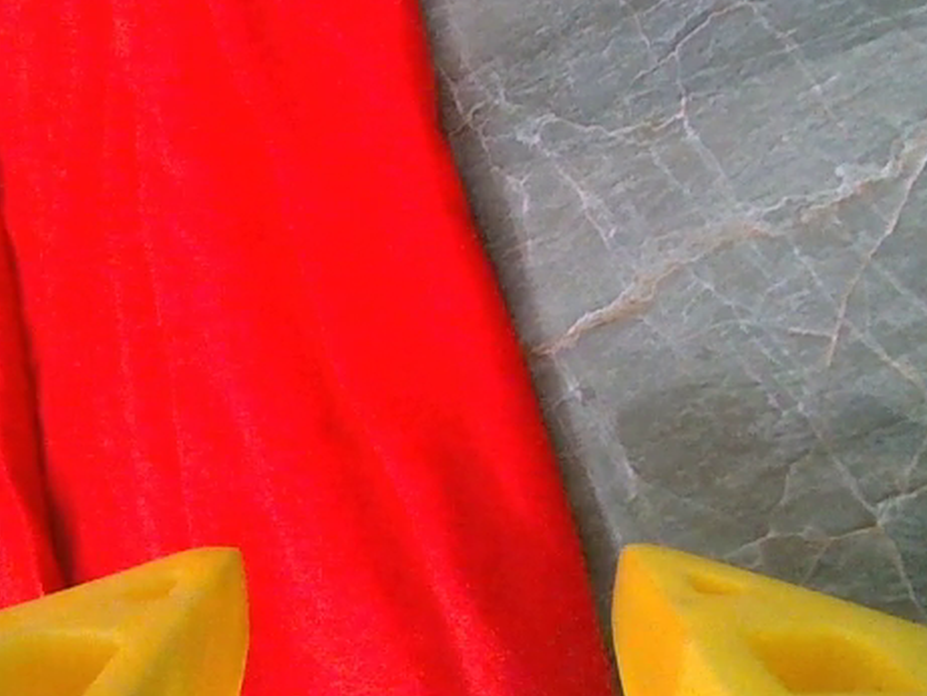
Operator: For alignment with the red fabric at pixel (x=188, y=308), would you move the gripper left or right?
Robot: Left
Operator: if the hand moves 0.036m straight ahead, does it still fall short of the red fabric
Reply YES or NO.
Robot: YES
